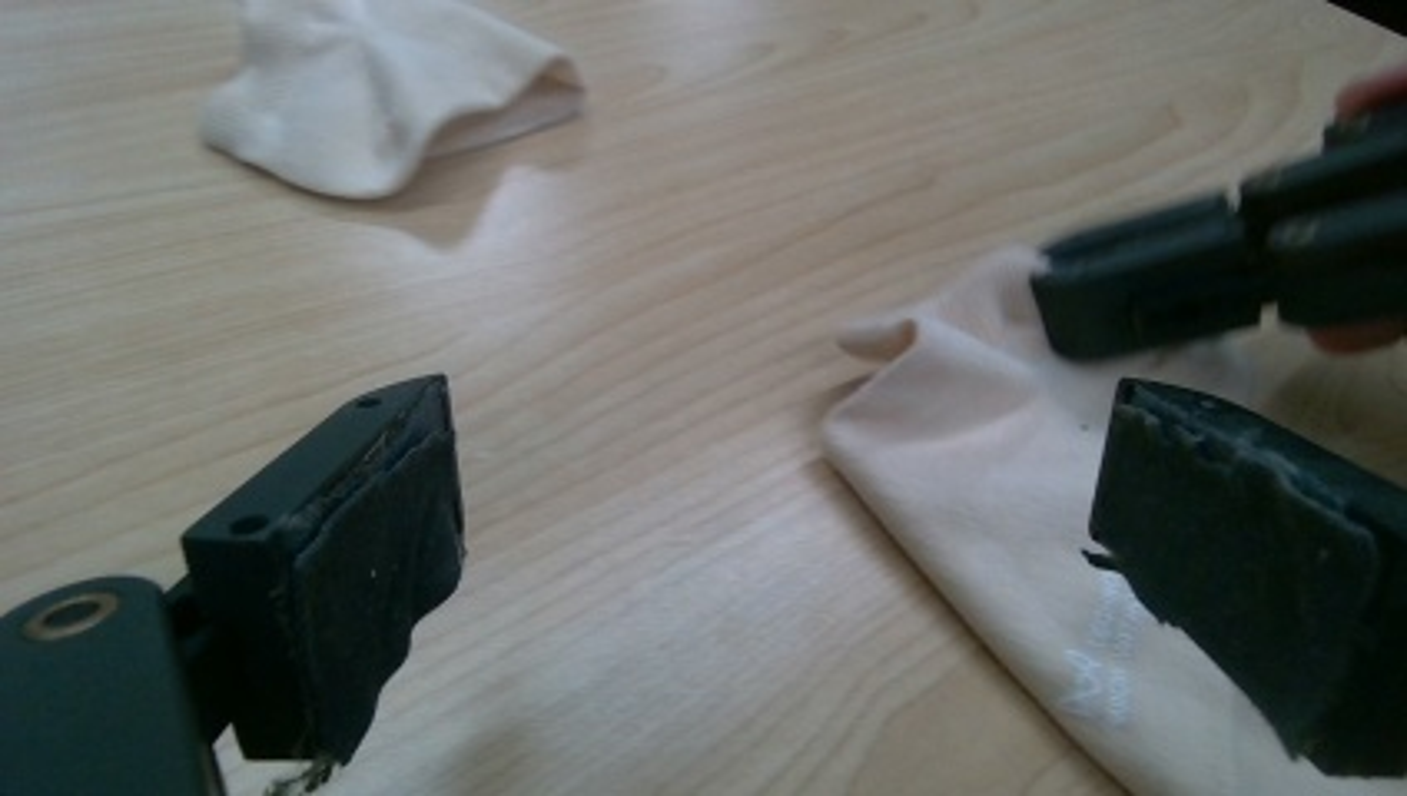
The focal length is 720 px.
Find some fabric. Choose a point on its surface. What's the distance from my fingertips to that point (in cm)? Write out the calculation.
Where the fingertips would meet: pixel (765, 446), depth ≈ 11.4 cm
Fabric: pixel (379, 84), depth ≈ 19.8 cm
Forward = object depth − fingertip depth = 19.8 − 11.4 = 8.4 cm
Right of the fingertips ≈ -9.9 cm
Down from the fingertips ≈ -9.4 cm
Distance = √(forward² + right² + down²) = √(8.4² + (-9.9)² + (-9.4)²) = 16.0 cm
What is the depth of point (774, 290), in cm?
19.4
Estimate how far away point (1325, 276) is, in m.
0.135
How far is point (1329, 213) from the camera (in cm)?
15.4
